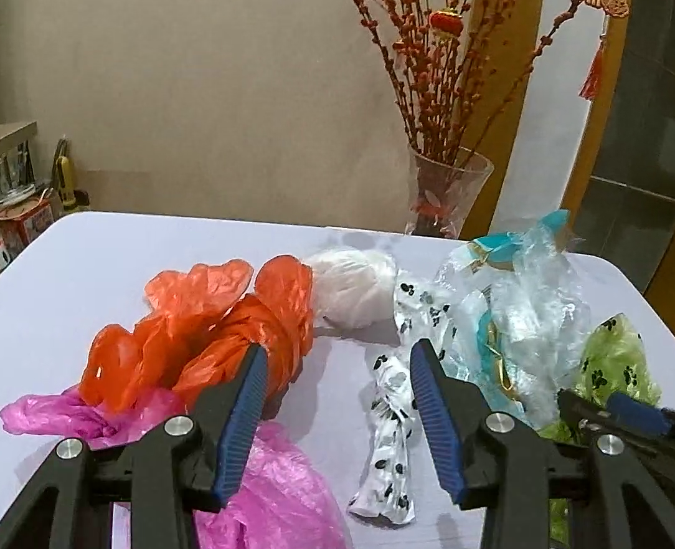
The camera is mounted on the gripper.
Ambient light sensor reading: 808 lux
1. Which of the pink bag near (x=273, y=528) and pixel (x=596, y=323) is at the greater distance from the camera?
pixel (x=596, y=323)
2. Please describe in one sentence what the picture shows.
The picture shows an assortment of crumpled plastic bags on a white table, with gripper fingers in the foreground and a vase of decorative red branches behind.
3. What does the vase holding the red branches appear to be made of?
The vase appears to be made of clear glass or a similar transparent material.
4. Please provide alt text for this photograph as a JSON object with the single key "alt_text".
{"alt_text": "Crumpled plastic bags in several colours on a white table, with black and blue gripper fingers in the foreground."}
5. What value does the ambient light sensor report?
The ambient light sensor reports 808 lux.
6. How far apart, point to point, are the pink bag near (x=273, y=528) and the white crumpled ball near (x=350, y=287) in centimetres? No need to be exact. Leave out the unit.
16
